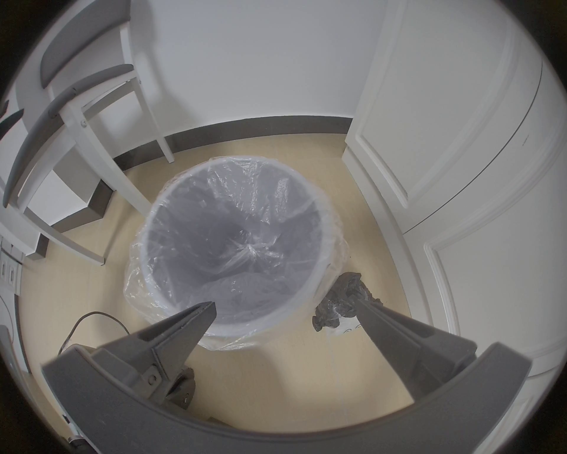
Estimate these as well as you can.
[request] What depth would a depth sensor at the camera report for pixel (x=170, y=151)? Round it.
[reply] Around 20in
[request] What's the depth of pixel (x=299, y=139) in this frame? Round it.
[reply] Around 25in
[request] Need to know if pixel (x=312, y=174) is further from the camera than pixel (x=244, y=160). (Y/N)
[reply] Y
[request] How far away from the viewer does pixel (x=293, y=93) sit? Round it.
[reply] Around 19in
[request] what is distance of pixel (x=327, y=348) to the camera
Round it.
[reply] Around 12in
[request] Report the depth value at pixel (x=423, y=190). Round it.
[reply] Around 10in
